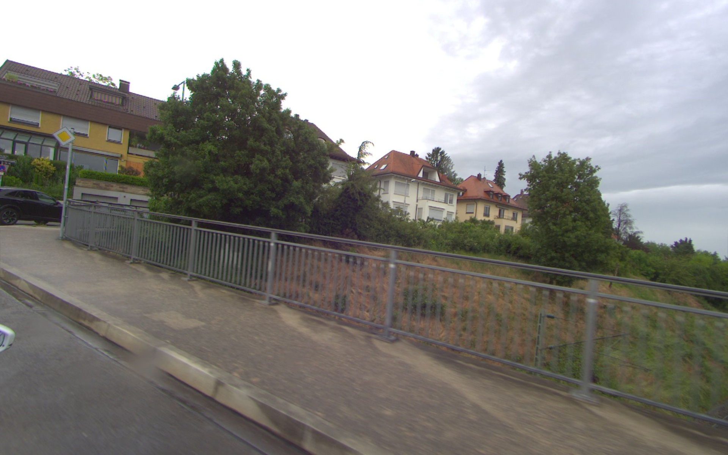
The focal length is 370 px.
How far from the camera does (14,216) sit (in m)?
15.6

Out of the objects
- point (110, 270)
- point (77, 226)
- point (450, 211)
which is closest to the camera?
point (110, 270)

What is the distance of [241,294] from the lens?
58.3 feet

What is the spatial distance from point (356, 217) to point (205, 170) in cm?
1063

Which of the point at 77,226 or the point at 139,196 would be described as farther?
the point at 139,196

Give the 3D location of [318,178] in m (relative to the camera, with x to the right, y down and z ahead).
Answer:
(-2.39, -2.90, 19.11)

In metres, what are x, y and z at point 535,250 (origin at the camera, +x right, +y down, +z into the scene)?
(15.58, 1.15, 34.25)

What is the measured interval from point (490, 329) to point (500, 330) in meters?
0.73

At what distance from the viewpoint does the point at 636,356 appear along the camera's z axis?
103 ft

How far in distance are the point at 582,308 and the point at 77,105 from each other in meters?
48.6

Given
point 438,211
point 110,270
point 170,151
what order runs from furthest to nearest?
1. point 438,211
2. point 170,151
3. point 110,270

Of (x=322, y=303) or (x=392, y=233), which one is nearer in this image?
(x=322, y=303)

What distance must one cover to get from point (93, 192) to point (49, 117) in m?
9.13

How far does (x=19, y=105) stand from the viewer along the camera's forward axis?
30.6 m

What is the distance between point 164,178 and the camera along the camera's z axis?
15.9 metres

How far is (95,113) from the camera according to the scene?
33.4 metres

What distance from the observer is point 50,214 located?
671 inches

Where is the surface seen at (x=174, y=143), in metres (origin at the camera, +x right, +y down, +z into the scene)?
(-7.91, -3.77, 15.48)

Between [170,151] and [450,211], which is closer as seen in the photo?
[170,151]

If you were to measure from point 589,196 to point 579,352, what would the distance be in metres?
13.7

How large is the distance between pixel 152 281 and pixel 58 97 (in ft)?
118

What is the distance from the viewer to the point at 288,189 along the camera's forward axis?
1805 centimetres

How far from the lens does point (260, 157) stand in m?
16.6
